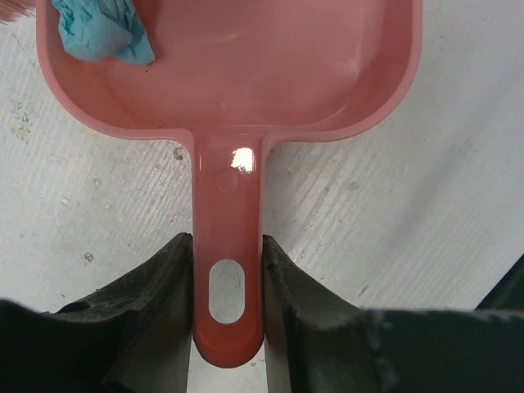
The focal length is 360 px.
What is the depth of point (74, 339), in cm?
4.7
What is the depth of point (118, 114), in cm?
15.2
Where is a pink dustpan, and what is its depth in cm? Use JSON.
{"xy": [275, 71], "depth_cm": 15.8}
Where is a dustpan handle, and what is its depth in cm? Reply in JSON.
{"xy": [227, 155], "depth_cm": 12.4}
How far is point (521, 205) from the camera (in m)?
0.17
